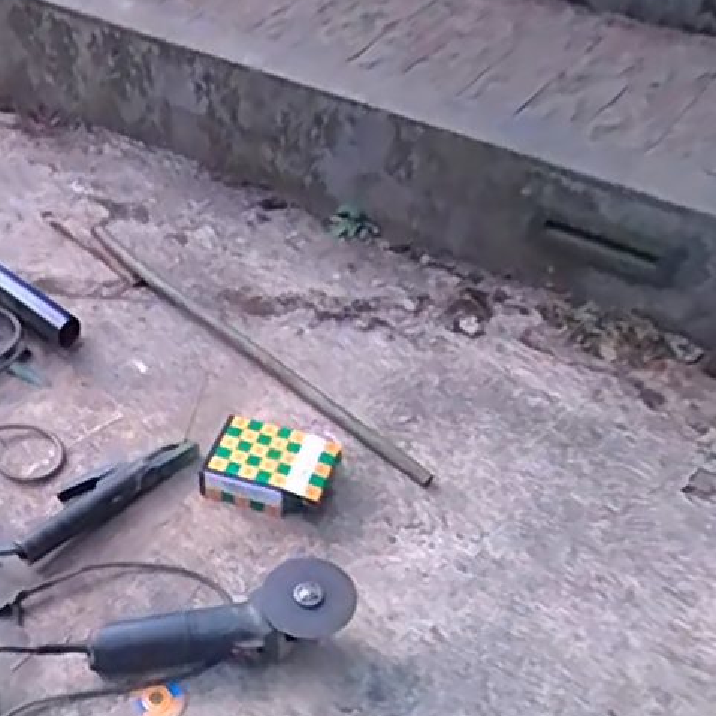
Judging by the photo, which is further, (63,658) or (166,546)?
(166,546)

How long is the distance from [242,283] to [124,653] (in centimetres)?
77.0

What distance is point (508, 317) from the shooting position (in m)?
1.603

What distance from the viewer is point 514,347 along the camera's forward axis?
4.972ft

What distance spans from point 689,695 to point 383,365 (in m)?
0.647

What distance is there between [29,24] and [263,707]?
1.556 meters

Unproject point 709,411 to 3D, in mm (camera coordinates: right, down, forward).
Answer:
(520, 93, 1481)

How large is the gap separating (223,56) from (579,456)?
3.169 feet

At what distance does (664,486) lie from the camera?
4.336ft

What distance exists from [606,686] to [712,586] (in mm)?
224

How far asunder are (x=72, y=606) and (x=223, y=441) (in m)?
0.304

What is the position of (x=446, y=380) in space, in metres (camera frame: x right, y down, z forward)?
(0.129, 0.041, 1.447)

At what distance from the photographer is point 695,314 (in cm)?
152.5

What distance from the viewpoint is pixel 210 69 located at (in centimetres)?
175.6

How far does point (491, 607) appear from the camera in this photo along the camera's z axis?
1.103 m

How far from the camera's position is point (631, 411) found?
1440mm

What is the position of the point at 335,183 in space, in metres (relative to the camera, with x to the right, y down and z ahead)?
(-0.050, -0.301, 1.724)

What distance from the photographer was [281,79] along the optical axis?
5.585 ft

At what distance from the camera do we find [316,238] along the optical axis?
1726mm
